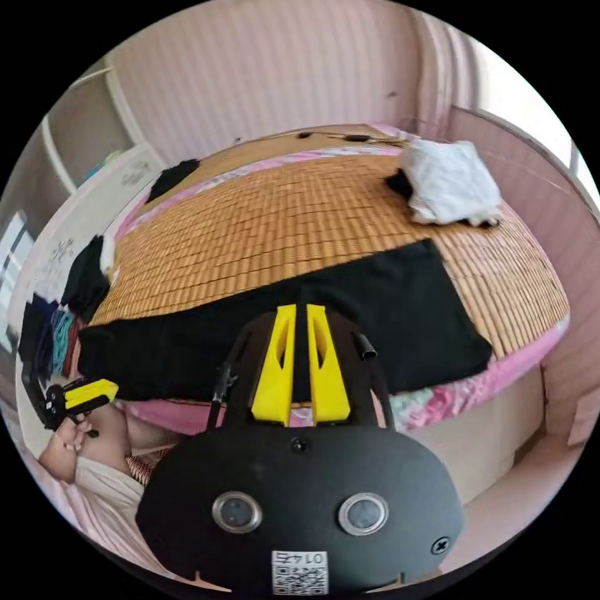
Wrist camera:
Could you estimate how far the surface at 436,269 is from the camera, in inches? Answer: 11 in
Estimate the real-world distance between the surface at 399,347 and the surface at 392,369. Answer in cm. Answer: 4 cm
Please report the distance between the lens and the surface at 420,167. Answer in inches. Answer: 13 in
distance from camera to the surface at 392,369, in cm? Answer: 23 cm
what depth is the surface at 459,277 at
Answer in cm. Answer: 27 cm
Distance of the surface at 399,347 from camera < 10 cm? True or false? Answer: False
